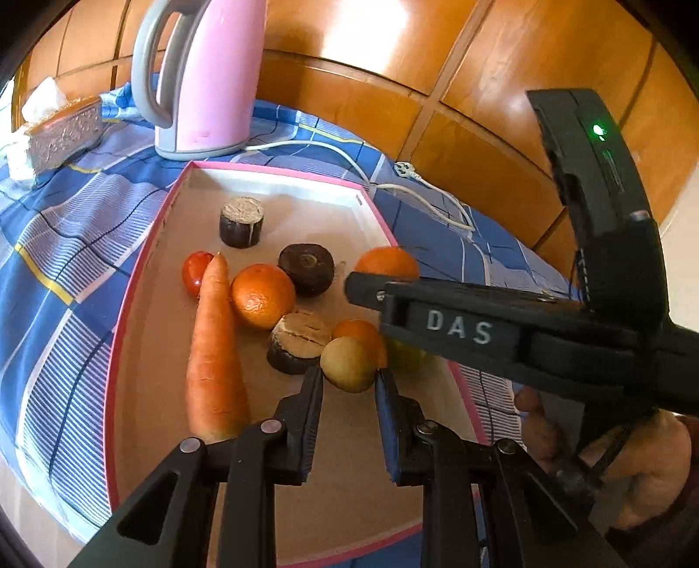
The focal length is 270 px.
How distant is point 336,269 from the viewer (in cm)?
21.6

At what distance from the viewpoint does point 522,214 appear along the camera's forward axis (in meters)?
0.474

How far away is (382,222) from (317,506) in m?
0.227

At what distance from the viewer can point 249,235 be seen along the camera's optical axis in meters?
0.186

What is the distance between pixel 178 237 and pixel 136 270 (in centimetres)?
6.4

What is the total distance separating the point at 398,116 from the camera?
389mm

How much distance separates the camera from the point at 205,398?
0.095 meters

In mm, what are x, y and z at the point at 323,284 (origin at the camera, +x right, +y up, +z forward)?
(-16, 13, 180)

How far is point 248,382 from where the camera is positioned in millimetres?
133

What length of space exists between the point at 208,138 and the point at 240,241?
7.51 inches

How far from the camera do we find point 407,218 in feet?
1.025

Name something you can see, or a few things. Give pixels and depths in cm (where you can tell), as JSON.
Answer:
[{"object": "yellow-green round fruit", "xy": [347, 365], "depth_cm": 11.2}, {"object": "small orange fruit", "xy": [360, 334]}]

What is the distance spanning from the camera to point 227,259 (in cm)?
18.0

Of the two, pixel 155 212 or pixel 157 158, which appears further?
pixel 157 158

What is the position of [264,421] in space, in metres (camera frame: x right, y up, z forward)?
(-0.026, -0.038, 0.078)

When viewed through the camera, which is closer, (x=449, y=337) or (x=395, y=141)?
(x=449, y=337)

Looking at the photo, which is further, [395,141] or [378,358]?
[395,141]

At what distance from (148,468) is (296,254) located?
0.158m
